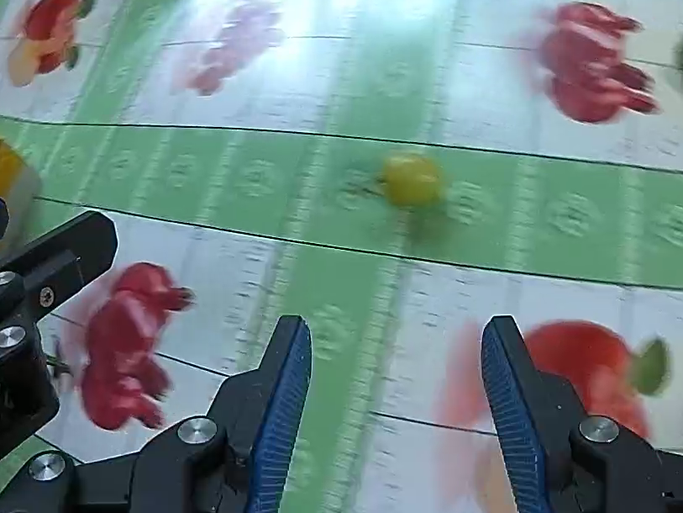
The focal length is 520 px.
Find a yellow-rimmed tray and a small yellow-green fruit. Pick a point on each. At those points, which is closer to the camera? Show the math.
Yellow-rimmed tray: pixel (10, 161), depth: about 26.4 cm
Small yellow-green fruit: pixel (410, 180), depth: about 22.3 cm
Compare the depths: 22.3 < 26.4
Closer to the camera: small yellow-green fruit
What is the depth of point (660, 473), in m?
0.063
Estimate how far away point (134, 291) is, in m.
0.241
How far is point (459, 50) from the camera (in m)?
0.274
